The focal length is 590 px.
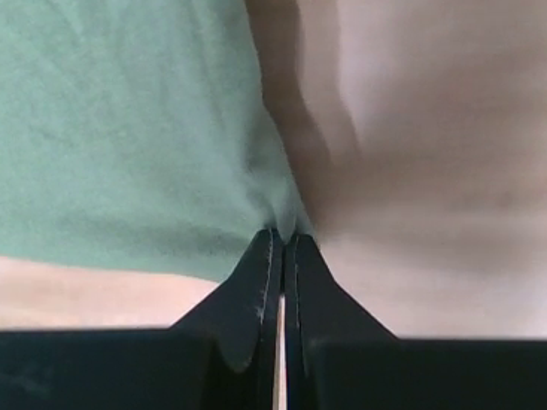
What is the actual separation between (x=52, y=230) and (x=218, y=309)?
0.14m

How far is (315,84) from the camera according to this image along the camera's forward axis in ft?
0.46

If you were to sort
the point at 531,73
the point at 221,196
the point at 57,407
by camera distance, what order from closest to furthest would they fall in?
1. the point at 57,407
2. the point at 531,73
3. the point at 221,196

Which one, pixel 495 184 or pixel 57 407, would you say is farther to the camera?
pixel 495 184

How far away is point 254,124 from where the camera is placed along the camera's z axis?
0.486 feet

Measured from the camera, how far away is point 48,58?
0.17m

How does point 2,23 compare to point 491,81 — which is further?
point 2,23

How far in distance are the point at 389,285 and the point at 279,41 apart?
2.81 inches

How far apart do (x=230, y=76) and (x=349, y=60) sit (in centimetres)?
3.1

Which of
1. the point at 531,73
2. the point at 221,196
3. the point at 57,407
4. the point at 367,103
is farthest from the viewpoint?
the point at 221,196

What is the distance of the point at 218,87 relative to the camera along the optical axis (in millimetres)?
147

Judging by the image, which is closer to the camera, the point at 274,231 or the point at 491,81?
the point at 491,81

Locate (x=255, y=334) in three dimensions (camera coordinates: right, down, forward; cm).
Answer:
(-0.2, 1.8, 8.0)

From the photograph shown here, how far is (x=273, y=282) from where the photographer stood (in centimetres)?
10.6

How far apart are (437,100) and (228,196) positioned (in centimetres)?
6.4

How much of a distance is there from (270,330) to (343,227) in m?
0.07

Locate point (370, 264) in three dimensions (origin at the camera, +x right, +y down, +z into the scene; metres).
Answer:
(0.026, 0.016, 0.158)

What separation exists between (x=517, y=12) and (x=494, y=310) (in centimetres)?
7.5

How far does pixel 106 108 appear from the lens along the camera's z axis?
0.563 feet

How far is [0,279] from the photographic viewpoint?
25.5cm

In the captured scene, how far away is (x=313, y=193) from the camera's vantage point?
0.16 m

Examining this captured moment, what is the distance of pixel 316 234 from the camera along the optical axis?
0.16 metres

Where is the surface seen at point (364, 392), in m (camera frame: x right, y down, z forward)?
(0.005, 0.010, 0.033)
